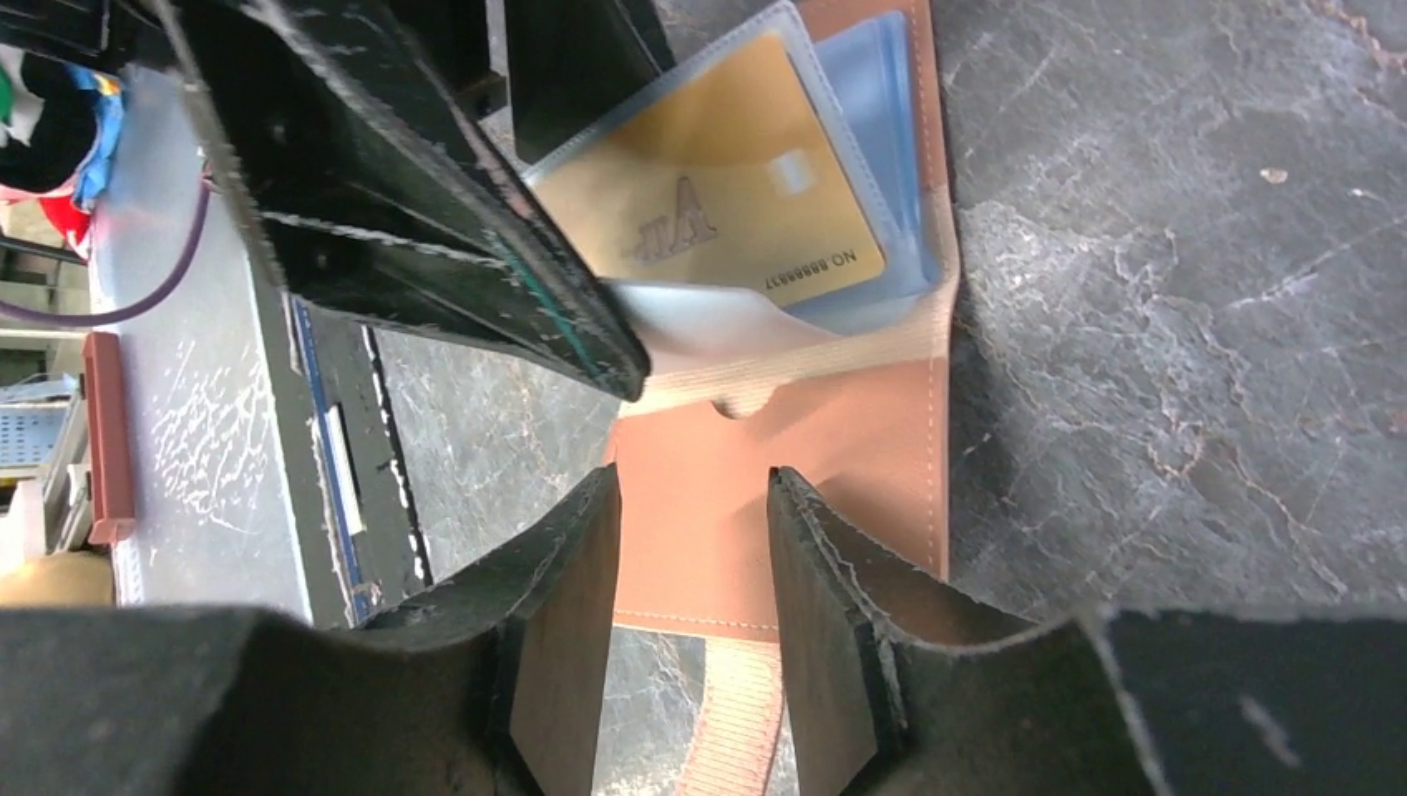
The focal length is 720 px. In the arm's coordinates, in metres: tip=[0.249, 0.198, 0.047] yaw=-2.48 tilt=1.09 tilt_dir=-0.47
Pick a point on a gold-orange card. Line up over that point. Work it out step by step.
Gold-orange card: at (701, 198)
Going straight down, the gripper lands at: (800, 472)
Gap right in the image ≈ -0.007 m
Gap up in the image ≈ 0.064 m
Image right, in the arm's axes = (cos(yaw), sin(yaw)) = (cos(-2.48), sin(-2.48)) = (-0.789, -0.614)
Image up, in the arm's axes = (-sin(yaw), cos(yaw)) = (0.614, -0.789)
Move = gap right × image right + gap up × image up = -0.007 × (-0.789, -0.614) + 0.064 × (0.614, -0.789) = (0.045, -0.046) m
Goal = tip + move = (0.249, 0.198) + (0.045, -0.046) = (0.294, 0.152) m
Distance to move = √(0.045² + (-0.046)²) = 0.064 m
Lined up before the move (within 0.02 m)? 0.064 ≥ 0.02, so no
